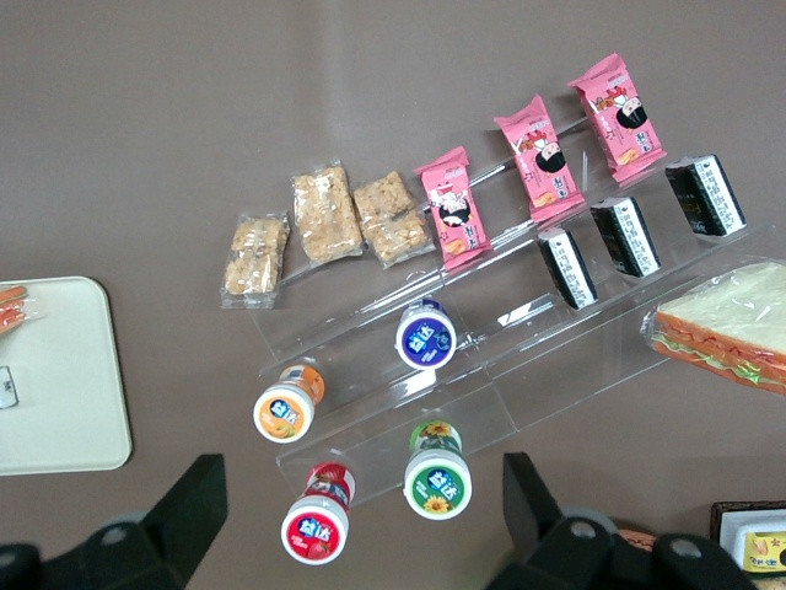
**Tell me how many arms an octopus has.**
Eight arms

**Distance of the green gum at [436, 479] from the gripper fingertips?**
The green gum at [436, 479] is 253 mm away.

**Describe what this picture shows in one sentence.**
A clear tiered display stand holds packaged snacks and small round-lidded containers on a grey-brown surface, with a wrapped sandwich to the right and black gripper fingers at the bottom.

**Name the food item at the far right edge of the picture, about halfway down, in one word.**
Sandwich

**Give me the in-plane correction for aiming the gripper at the red-lidded canister at [316, 526].**
61 mm left and 171 mm down, then it's aligned.

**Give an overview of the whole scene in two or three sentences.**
A transparent stepped rack sits on a grey-brown surface, with clear-wrapped crunchy snacks, pink packets and small black boxes arranged along its upper levels. Small white containers with blue, orange, green and red labels are on or near its lower left part. A pale tray is on the left, a wrapped sandwich is on the right, and dark gripper parts reach in from the bottom.

